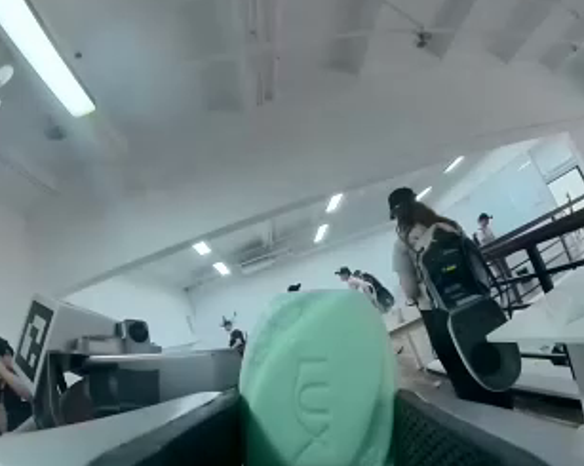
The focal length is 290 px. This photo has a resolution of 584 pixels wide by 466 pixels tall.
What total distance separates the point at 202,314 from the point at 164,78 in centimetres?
569.3

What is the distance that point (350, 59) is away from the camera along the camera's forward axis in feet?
10.525

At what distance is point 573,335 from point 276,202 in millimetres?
2700

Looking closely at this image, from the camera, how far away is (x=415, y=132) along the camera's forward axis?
10.853 ft

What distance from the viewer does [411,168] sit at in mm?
3215

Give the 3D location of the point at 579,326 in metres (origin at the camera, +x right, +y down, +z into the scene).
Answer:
(0.779, 0.239, 0.542)

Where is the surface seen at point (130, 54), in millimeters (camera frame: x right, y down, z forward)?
(-1434, -1588, 2209)

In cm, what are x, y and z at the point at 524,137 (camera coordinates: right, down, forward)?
(354.1, -156.1, 359.9)

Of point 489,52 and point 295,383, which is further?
point 489,52

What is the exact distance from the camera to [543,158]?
5024 mm

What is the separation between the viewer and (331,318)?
9.2 cm

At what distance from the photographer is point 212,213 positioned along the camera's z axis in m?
2.940

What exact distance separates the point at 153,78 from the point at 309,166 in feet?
5.885

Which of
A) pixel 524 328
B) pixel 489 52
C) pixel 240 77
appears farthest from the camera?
pixel 489 52

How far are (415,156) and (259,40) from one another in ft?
7.001

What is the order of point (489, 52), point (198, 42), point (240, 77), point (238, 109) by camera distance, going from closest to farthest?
1. point (198, 42)
2. point (240, 77)
3. point (238, 109)
4. point (489, 52)

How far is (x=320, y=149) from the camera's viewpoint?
10.329 feet

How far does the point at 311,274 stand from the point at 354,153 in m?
4.448

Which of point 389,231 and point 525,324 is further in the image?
point 389,231

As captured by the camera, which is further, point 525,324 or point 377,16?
point 377,16

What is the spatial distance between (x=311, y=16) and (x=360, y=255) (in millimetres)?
5713

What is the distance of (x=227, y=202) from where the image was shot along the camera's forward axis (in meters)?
2.971

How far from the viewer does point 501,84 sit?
11.811ft
